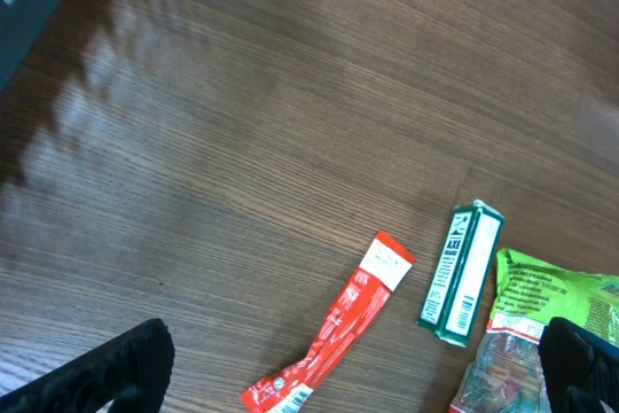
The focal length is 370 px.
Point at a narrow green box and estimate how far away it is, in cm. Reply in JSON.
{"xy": [447, 316], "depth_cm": 25.3}
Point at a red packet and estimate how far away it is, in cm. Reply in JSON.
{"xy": [280, 391], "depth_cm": 23.8}
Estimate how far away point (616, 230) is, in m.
0.339
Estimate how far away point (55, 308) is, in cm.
21.9
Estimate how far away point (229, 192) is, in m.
0.253
